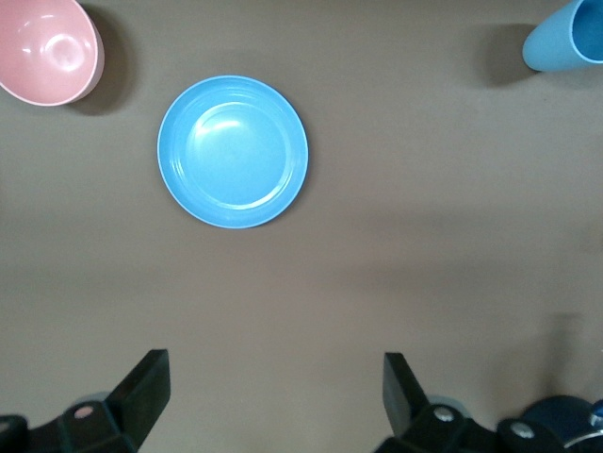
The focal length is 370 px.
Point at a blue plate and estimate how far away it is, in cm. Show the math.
Location: (233, 150)
Edges: (156, 152), (308, 152)
Apparent size = 308 - 156 = 152 px
True size ≈ 20.3 cm
Distance = focal length * true size / apparent size = 370 * 20.3 / 152 = 49.4 cm
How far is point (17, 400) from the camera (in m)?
0.589
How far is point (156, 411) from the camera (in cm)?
13.8
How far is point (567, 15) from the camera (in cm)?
39.1
